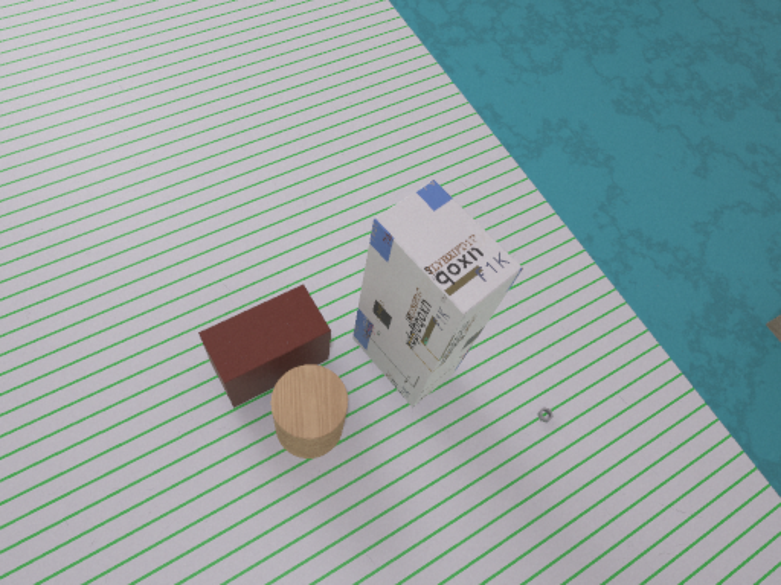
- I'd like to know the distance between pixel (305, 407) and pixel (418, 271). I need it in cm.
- 12.7 cm
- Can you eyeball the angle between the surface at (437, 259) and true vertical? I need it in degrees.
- 90 degrees
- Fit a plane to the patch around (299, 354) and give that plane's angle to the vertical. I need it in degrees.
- 1 degree
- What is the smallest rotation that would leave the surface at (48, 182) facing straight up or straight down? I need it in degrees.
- 0 degrees
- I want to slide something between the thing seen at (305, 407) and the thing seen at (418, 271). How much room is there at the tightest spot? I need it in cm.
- 4.3 cm
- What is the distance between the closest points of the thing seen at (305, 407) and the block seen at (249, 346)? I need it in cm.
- 1.3 cm
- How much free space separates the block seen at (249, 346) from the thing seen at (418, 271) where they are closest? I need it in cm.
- 2.4 cm
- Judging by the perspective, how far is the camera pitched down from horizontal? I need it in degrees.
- 63 degrees
